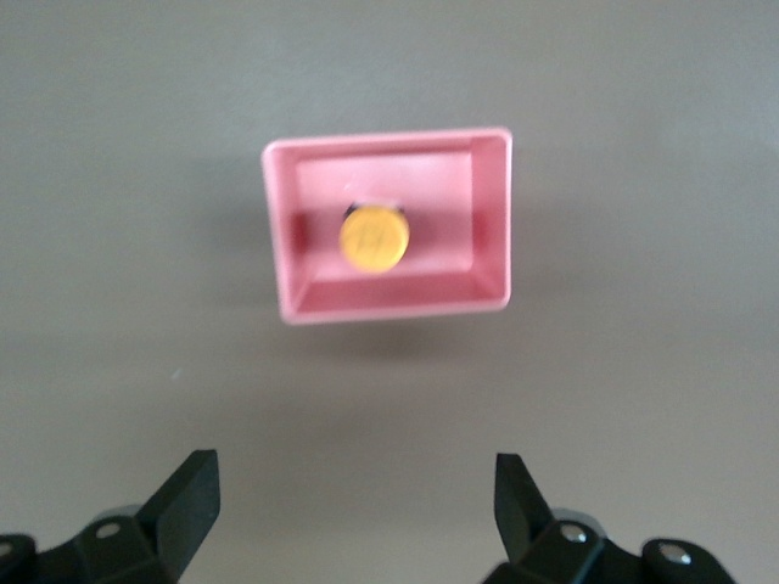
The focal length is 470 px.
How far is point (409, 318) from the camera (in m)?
0.376
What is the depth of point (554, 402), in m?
0.403
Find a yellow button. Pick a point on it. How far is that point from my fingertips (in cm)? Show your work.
Where the fingertips would meet: at (361, 465), depth ≈ 16.4 cm
Yellow button: at (373, 237), depth ≈ 27.5 cm
Ahead = object depth - fingertip depth = 27.5 - 16.4 = 11.1 cm
Right of the fingertips ≈ -0.1 cm
Down from the fingertips ≈ -9.2 cm
Total distance = √(ahead² + right² + down²) = √(11.1² + (-0.1)² + (-9.2)²) = 14.4 cm
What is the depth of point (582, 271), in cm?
37.5
